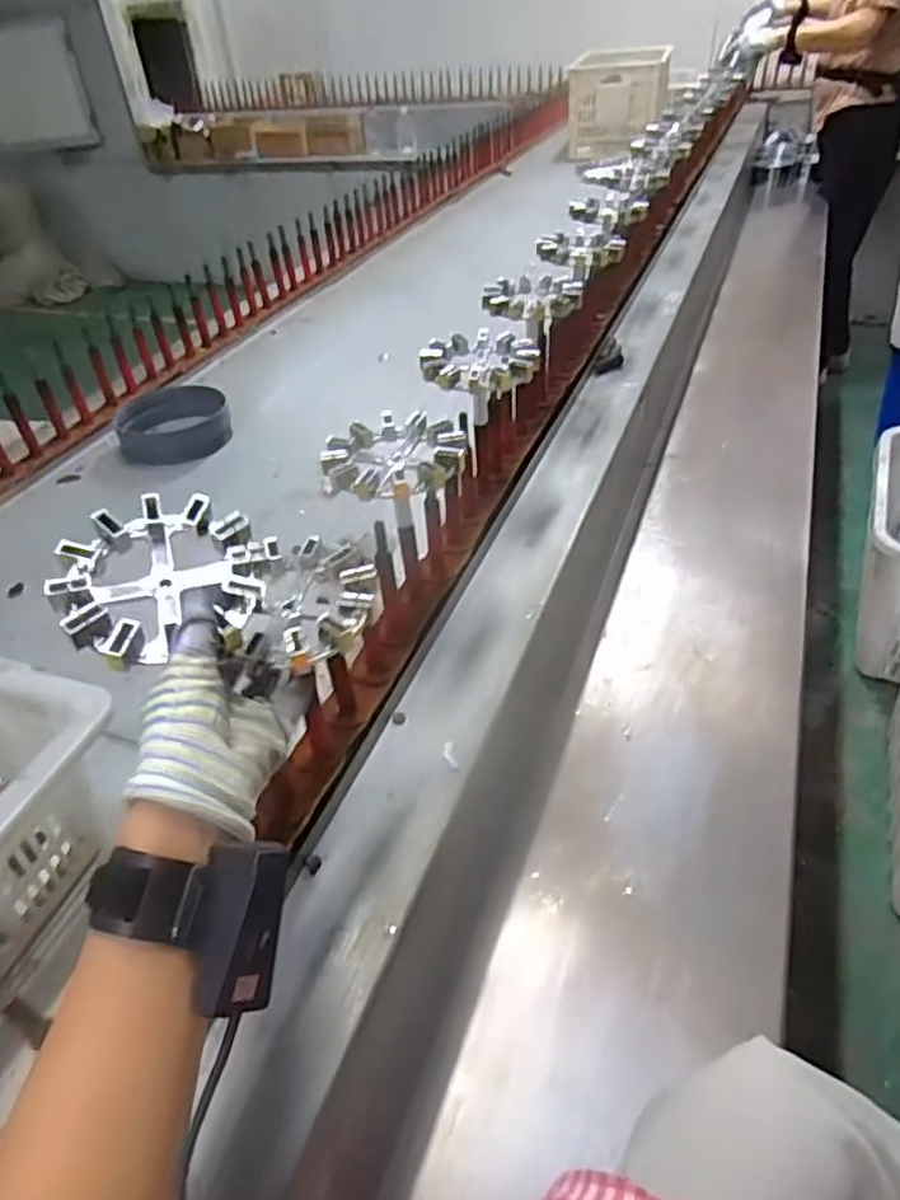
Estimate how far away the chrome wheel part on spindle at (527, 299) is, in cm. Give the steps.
Opposite edges: (481, 299), (582, 299)
Actual size ≈ 12.9 cm
Size in the image = 582 − 481 = 101 px
Focal length ≈ 750 px
Depth = focal length × actual size / size in the image = 750 × 12.9 / 101 = 95.8 cm
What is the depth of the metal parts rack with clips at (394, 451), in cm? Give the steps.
Opposite edges: (320, 467), (470, 446)
Actual size ≈ 13.5 cm
Size in the image = √((470 − 320)² + (467 − 446)²) = 151 px
Depth = focal length × actual size / size in the image = 750 × 13.5 / 151 = 67.1 cm
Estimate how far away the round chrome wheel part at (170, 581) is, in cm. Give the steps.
Opposite edges: (42, 587), (265, 586)
Actual size ≈ 13.7 cm
Size in the image = √((265 − 42)² + (587 − 586)²) = 223 px
Depth = focal length × actual size / size in the image = 750 × 13.7 / 223 = 46.1 cm
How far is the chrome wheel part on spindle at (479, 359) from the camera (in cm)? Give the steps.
Opposite edges: (418, 357), (539, 366)
Actual size ≈ 13.1 cm
Size in the image = √((539 − 418)² + (366 − 357)²) = 121 px
Depth = focal length × actual size / size in the image = 750 × 13.1 / 121 = 81.2 cm
